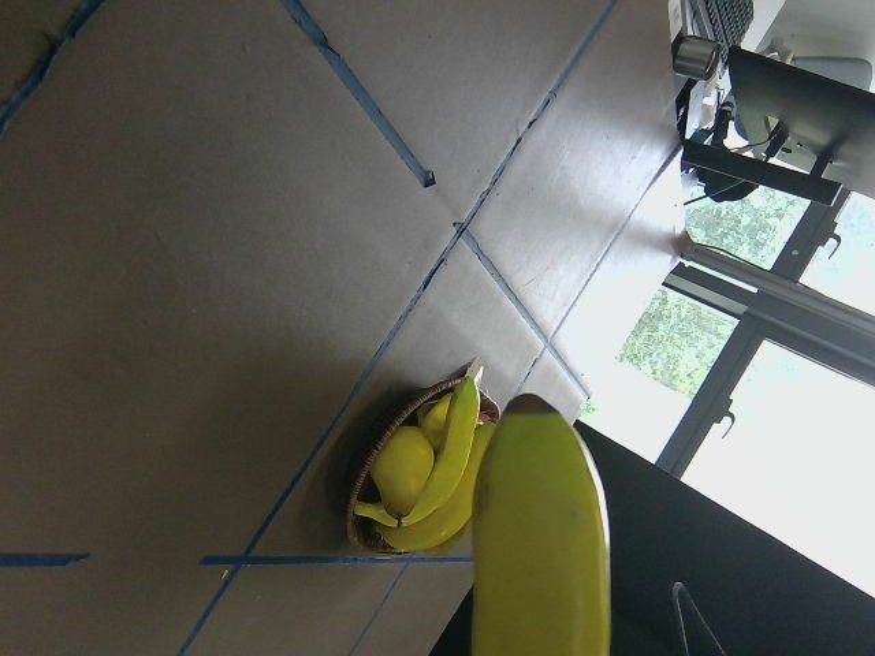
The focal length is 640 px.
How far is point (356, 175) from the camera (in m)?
0.500
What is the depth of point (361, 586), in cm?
87.7
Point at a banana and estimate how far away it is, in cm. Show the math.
Pixel: (542, 554)
Endpoints: (473, 525), (606, 525)
Size in pixels = 606 - 473 = 133 px
True size ≈ 3.0 cm
Distance from the camera = focal length × true size / size in pixels = 640 × 3.0 / 133 = 14.4 cm
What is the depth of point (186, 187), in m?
0.390
